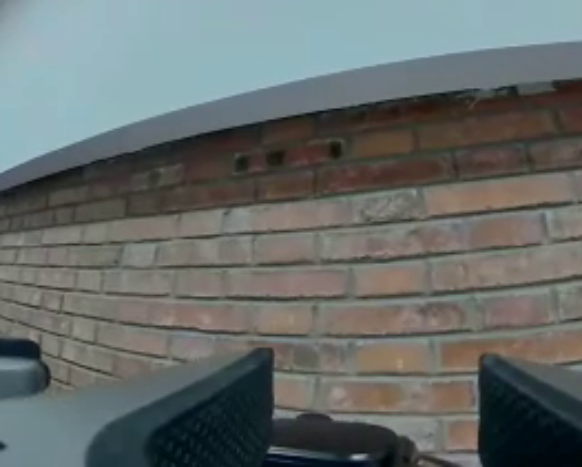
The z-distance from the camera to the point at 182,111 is 579 millimeters.
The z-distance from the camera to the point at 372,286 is 493 millimeters.
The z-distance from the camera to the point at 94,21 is 866 millimeters.
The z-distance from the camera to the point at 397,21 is 411 millimeters.
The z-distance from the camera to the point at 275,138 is 637 millimeters.
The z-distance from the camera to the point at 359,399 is 465 millimeters.
